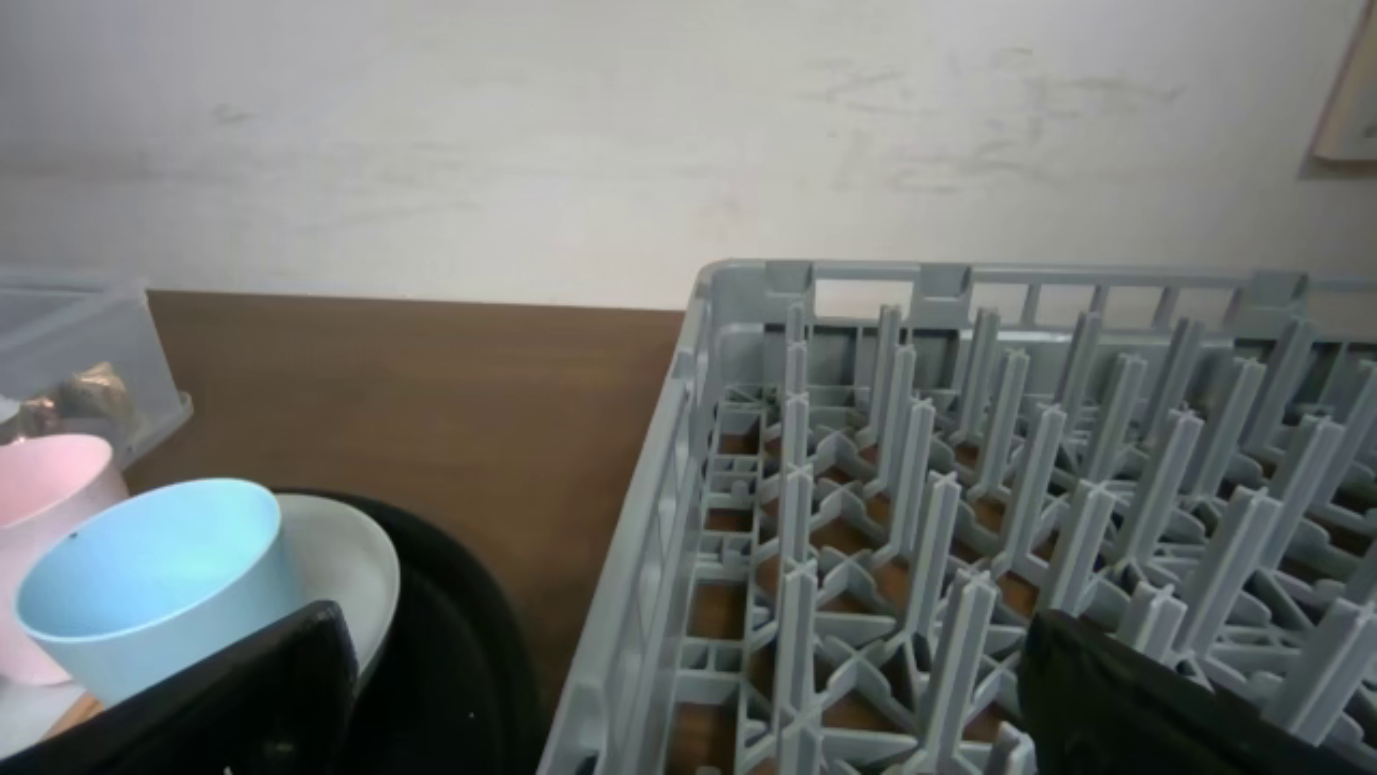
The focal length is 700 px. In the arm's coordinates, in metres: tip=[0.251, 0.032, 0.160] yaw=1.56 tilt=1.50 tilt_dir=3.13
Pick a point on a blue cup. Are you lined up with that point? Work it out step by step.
Blue cup: at (164, 580)
Going straight down, the gripper lands: below the image
Offset right in the image ~ -0.204 m
Offset up in the image ~ 0.131 m
Image right, in the arm's axes = (cos(yaw), sin(yaw)) = (cos(1.56), sin(1.56)) = (0.011, 1.000)
Image up, in the arm's axes = (-sin(yaw), cos(yaw)) = (-1.000, 0.011)
Move = offset right * image right + offset up * image up = -0.204 * (0.011, 1.000) + 0.131 * (-1.000, 0.011) = (-0.133, -0.203) m
New position = tip + move = (0.251, 0.032) + (-0.133, -0.203) = (0.118, -0.171) m
Length of the move = sqrt((-0.133)**2 + (-0.203)**2) = 0.243 m
Lined up (within 0.02 m)? 0.243 >= 0.02, so no
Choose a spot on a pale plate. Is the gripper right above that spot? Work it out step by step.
Pale plate: at (336, 539)
Going straight down, the gripper lands: below the image
Offset right in the image ~ -0.185 m
Offset up in the image ~ 0.209 m
Image right, in the arm's axes = (cos(yaw), sin(yaw)) = (cos(1.56), sin(1.56)) = (0.011, 1.000)
Image up, in the arm's axes = (-sin(yaw), cos(yaw)) = (-1.000, 0.011)
Move = offset right * image right + offset up * image up = -0.185 * (0.011, 1.000) + 0.209 * (-1.000, 0.011) = (-0.211, -0.183) m
New position = tip + move = (0.251, 0.032) + (-0.211, -0.183) = (0.040, -0.151) m
Length of the move = sqrt((-0.211)**2 + (-0.183)**2) = 0.279 m
Lined up (within 0.02 m)? 0.279 >= 0.02, so no
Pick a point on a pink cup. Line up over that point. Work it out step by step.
Pink cup: at (59, 474)
Going straight down, the gripper lands: below the image
Offset right in the image ~ -0.261 m
Offset up in the image ~ 0.165 m
Image right, in the arm's axes = (cos(yaw), sin(yaw)) = (cos(1.56), sin(1.56)) = (0.011, 1.000)
Image up, in the arm's axes = (-sin(yaw), cos(yaw)) = (-1.000, 0.011)
Move = offset right * image right + offset up * image up = -0.261 * (0.011, 1.000) + 0.165 * (-1.000, 0.011) = (-0.168, -0.259) m
New position = tip + move = (0.251, 0.032) + (-0.168, -0.259) = (0.083, -0.227) m
Length of the move = sqrt((-0.168)**2 + (-0.259)**2) = 0.309 m
Lined up before the move (within 0.02 m)? 0.309 >= 0.02, so no
